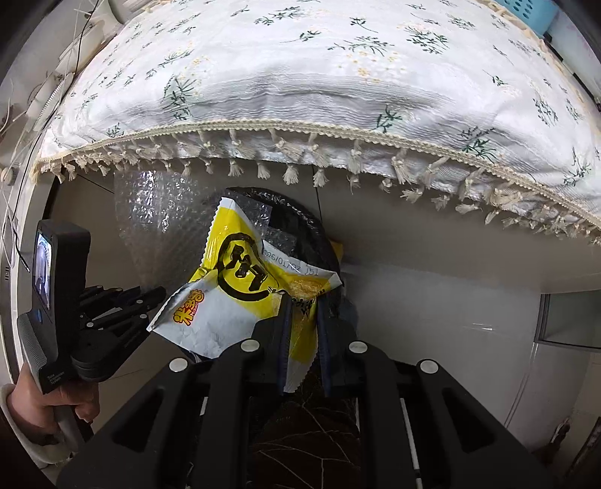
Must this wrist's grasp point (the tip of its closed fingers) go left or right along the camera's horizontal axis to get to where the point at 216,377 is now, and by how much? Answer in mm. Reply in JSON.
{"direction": "left", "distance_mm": 29}

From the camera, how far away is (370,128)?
12.5cm

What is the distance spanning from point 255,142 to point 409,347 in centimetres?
89.2

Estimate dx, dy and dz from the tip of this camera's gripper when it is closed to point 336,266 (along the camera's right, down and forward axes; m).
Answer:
(0.038, -0.009, 0.171)

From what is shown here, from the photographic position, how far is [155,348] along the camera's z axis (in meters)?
0.58

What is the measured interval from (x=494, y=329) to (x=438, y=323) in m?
0.34

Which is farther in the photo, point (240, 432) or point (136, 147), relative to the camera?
point (136, 147)

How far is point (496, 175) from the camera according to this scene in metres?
0.12

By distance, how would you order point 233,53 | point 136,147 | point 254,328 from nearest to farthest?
1. point 254,328
2. point 233,53
3. point 136,147

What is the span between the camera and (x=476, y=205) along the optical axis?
6.75 inches

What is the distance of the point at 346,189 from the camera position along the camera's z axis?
0.29 meters

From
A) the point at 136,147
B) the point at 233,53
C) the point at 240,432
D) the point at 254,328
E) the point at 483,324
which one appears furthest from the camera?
the point at 483,324

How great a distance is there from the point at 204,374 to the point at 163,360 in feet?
2.60

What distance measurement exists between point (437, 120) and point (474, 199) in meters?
0.09

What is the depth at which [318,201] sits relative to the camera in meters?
0.35

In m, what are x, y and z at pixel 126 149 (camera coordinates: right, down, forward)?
(-0.198, -0.105, 0.181)

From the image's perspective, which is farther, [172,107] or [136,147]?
[136,147]

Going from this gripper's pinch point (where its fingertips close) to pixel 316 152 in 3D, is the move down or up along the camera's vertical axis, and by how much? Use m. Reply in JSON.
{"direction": "up", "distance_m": 0.103}

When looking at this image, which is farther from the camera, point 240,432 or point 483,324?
point 483,324

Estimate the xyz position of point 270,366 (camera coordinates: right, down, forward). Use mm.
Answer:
(-12, 41, 69)

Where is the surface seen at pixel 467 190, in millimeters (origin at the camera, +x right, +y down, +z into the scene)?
(122, -41, 140)

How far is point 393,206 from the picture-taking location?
0.30 metres

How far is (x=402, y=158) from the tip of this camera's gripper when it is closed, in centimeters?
11.7

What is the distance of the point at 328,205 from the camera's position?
359 millimetres

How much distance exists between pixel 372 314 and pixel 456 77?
82.9 cm

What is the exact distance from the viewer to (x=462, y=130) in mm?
98

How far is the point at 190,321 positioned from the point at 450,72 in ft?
0.68
